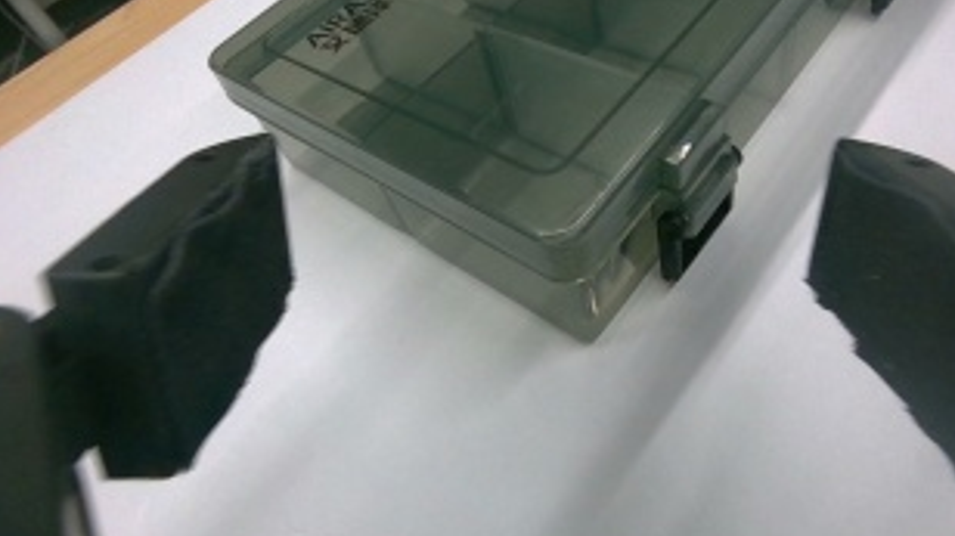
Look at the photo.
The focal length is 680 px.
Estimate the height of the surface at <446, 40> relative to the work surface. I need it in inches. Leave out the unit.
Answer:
1.7
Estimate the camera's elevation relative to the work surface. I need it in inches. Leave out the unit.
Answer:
5.8
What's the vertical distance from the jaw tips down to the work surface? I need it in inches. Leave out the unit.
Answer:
2.7
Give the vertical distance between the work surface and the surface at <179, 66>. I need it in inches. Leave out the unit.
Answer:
0.0
